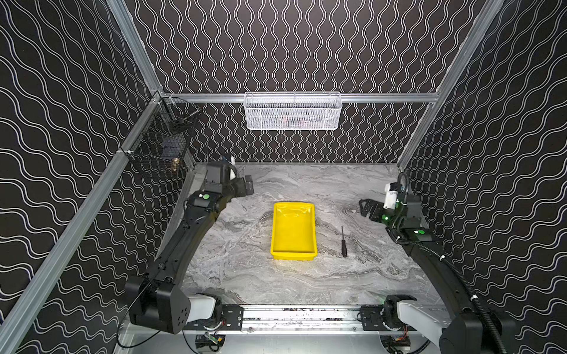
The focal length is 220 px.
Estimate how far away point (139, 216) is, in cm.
83.0
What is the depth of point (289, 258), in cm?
89.1
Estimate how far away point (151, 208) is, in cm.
91.2
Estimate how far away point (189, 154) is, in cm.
119.4
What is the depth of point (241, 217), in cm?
101.7
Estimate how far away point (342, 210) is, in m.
1.045
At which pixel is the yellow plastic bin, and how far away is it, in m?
(293, 237), 0.945 m
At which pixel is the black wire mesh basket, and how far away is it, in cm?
(158, 141), 96.1 cm
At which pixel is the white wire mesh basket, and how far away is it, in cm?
(295, 114), 131.5 cm
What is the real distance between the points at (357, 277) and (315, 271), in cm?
16.1
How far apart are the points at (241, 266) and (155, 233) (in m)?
0.400
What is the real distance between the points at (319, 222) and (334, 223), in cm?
6.4
